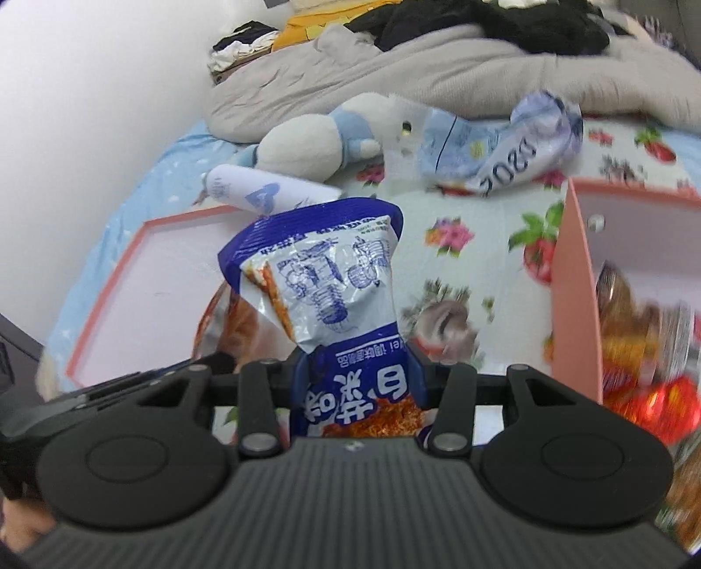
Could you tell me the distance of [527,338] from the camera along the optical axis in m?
0.269

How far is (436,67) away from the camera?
48.3 cm

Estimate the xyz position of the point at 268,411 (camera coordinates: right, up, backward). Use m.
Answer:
(-0.020, -0.032, -0.067)

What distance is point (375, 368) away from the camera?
12.4 cm

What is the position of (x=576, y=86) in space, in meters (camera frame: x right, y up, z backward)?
(0.382, 0.318, -0.397)

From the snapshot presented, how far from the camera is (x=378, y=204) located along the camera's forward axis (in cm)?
15.3

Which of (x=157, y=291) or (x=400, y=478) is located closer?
(x=400, y=478)

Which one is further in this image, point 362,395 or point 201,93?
point 201,93

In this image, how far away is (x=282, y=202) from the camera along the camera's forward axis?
39.0 cm

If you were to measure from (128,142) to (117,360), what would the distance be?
1.225 metres

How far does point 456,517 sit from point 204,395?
0.066 m

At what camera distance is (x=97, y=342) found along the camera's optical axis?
42.2cm

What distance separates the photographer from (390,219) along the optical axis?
0.148 metres

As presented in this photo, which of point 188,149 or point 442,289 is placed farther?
point 188,149

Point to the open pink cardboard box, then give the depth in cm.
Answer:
(574, 298), 20.1 cm

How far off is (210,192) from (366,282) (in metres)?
0.387

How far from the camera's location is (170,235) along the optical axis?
538mm

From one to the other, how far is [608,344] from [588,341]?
0.084m
